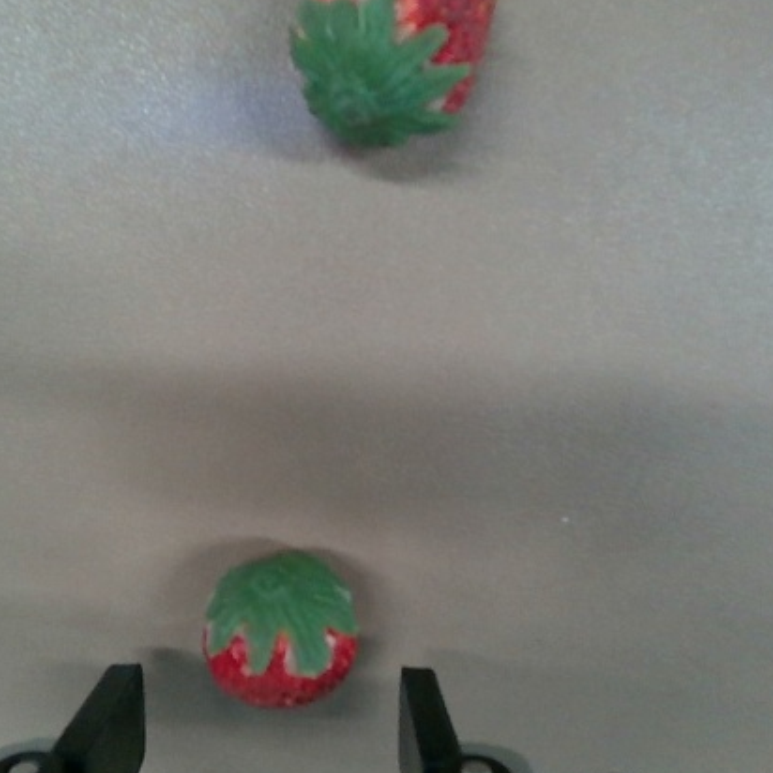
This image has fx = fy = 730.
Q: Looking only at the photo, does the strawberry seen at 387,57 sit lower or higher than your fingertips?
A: higher
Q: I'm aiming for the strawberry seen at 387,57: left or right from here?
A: right
